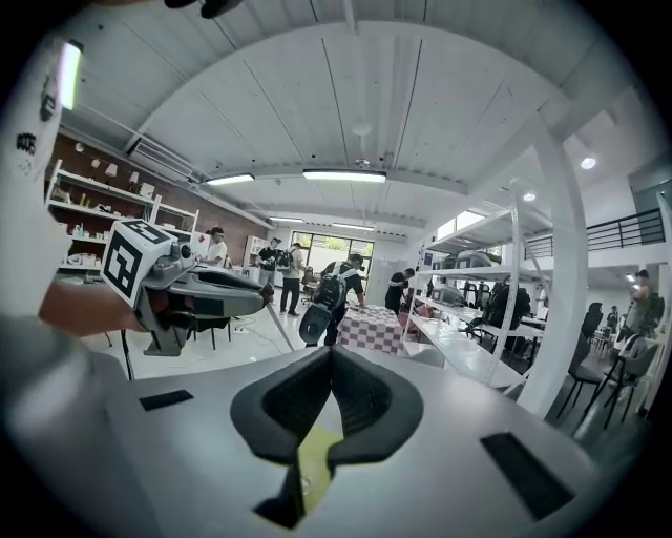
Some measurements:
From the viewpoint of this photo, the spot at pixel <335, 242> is 186.7in away.
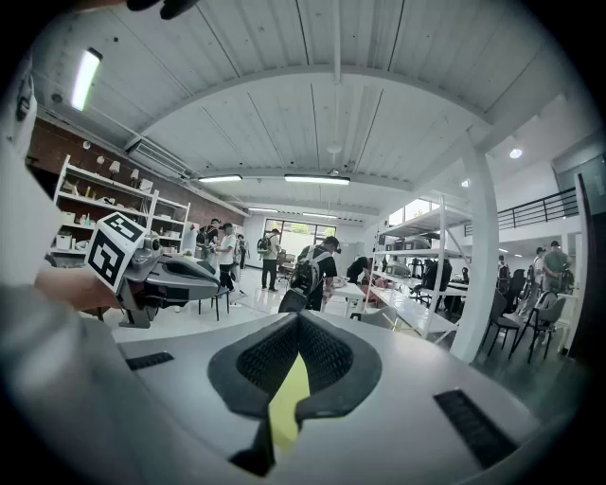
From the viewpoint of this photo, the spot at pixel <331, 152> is 69.3in away.
